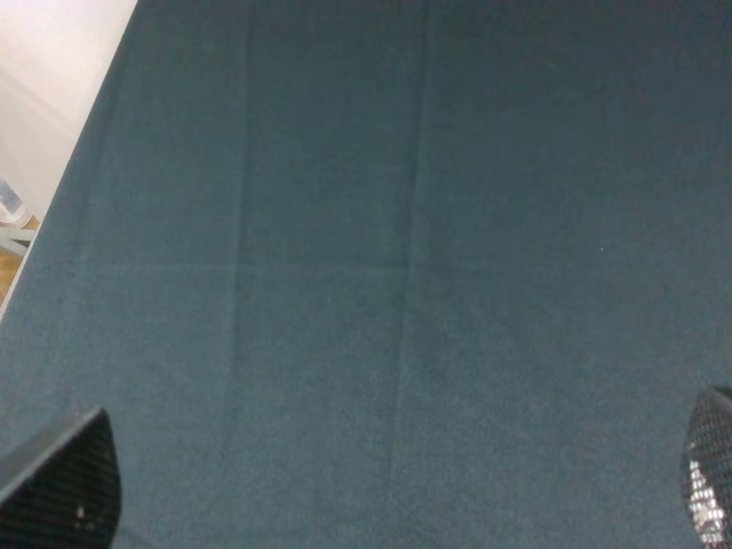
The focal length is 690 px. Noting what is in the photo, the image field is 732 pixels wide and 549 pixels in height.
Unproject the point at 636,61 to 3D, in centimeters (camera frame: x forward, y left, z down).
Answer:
(46.4, -17.5, -14.4)

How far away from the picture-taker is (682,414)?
337mm

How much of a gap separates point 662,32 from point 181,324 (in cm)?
37.3

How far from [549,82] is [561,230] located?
11.9 cm

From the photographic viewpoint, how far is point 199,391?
350mm

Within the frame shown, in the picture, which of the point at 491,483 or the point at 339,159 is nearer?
the point at 491,483

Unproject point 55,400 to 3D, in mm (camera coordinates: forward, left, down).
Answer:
(351, 159, 61)

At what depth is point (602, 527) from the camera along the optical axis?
31.2 centimetres

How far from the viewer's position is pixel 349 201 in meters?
0.41

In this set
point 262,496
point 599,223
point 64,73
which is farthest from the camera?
point 64,73

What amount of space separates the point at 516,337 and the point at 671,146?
16.7cm

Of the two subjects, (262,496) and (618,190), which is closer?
(262,496)

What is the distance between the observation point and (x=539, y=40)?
478 mm

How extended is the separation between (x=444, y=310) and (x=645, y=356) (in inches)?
4.07

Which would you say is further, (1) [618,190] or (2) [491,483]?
(1) [618,190]

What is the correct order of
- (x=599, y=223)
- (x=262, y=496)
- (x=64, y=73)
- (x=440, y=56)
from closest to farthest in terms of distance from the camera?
(x=262, y=496) < (x=599, y=223) < (x=440, y=56) < (x=64, y=73)

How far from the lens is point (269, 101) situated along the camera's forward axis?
454 millimetres

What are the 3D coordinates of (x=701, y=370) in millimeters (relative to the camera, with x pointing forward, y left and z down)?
(349, -164, 45)

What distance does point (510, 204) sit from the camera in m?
0.41

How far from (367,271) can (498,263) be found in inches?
2.85

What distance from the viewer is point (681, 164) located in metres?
0.42

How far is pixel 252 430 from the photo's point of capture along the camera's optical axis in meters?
0.34

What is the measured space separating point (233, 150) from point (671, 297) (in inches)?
10.55
